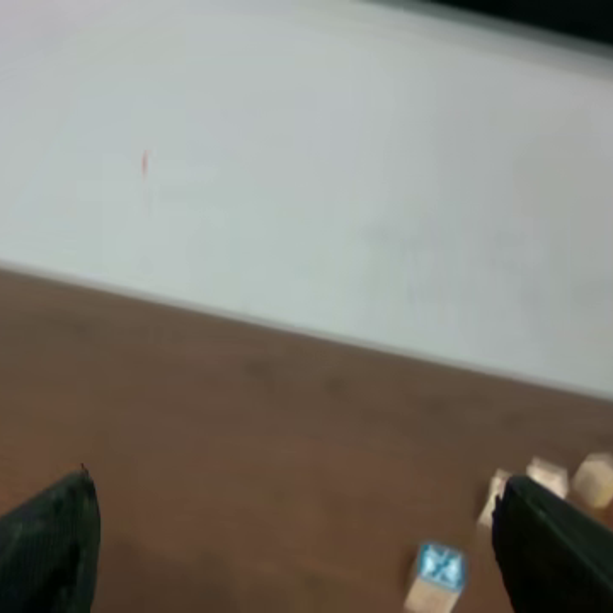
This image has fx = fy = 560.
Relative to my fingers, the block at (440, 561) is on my right.
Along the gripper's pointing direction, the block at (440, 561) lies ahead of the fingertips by 0.192 m.
